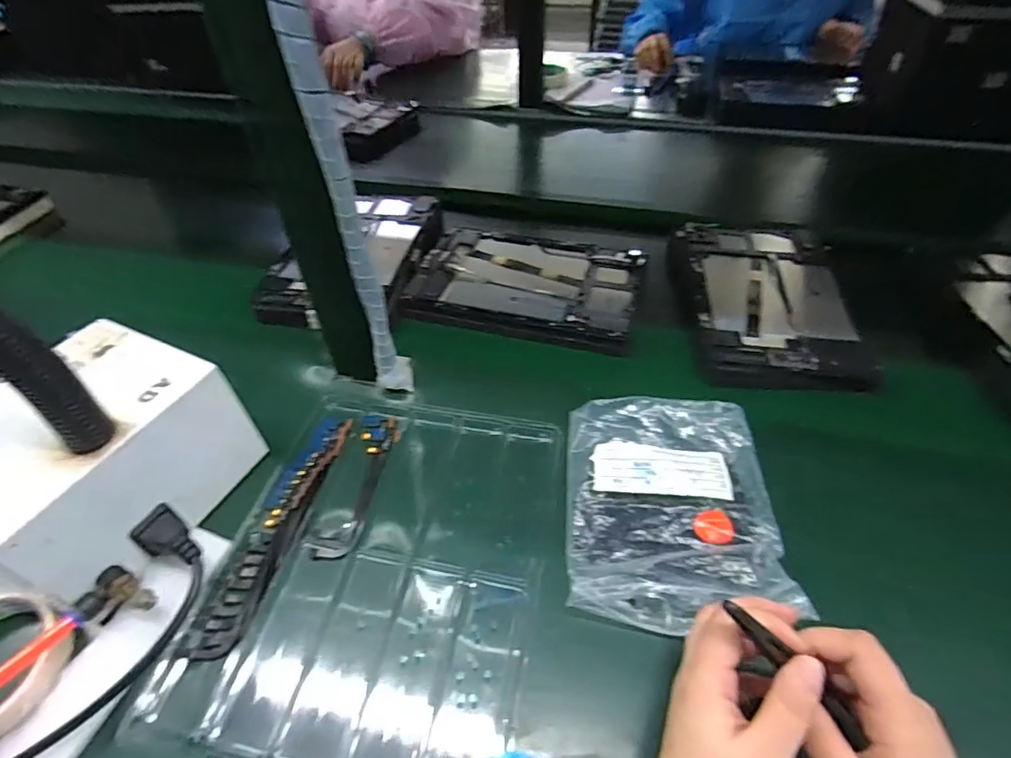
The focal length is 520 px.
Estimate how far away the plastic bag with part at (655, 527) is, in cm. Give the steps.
Opposite edges: (566, 603), (811, 603)
Actual span ≈ 17.9 cm
Span in the image = 811 - 566 = 245 px
Depth = focal length × actual span / span in the image = 520 × 17.9 / 245 = 38.0 cm
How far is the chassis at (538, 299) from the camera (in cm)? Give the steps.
Opposite edges: (419, 265), (637, 304)
Actual span ≈ 24.3 cm
Span in the image = √((637 - 419)² + (304 - 265)²) = 221 px
Depth = focal length × actual span / span in the image = 520 × 24.3 / 221 = 57.2 cm
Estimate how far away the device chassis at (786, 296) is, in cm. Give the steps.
Opposite edges: (675, 232), (875, 388)
Actual span ≈ 26.1 cm
Span in the image = √((875 - 675)² + (388 - 232)²) = 254 px
Depth = focal length × actual span / span in the image = 520 × 26.1 / 254 = 53.4 cm
